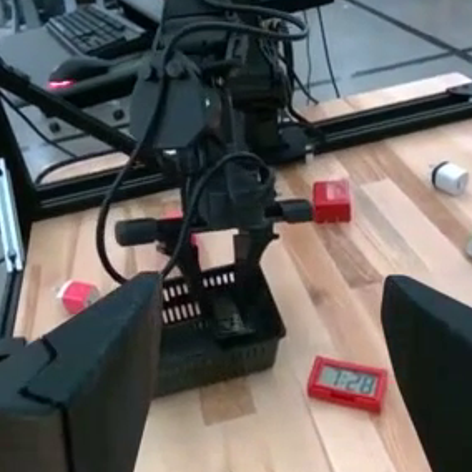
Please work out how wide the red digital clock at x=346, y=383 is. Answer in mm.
37 mm

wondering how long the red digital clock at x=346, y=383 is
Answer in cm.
6.3 cm

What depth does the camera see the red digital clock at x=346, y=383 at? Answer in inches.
18.1 in

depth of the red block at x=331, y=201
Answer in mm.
660 mm

